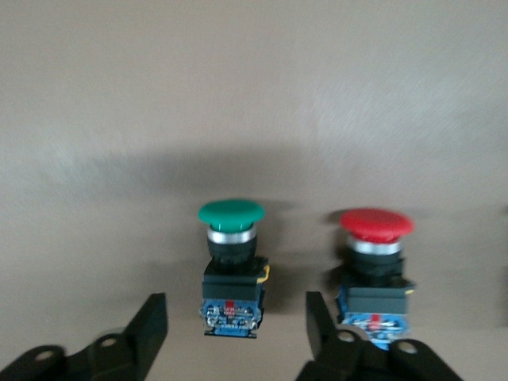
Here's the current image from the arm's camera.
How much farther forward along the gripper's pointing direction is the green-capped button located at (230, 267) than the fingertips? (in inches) 0.6 in
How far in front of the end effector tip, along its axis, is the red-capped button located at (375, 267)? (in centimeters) 0.5 cm
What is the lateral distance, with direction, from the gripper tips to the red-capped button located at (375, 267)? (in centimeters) Right by 7.7 cm
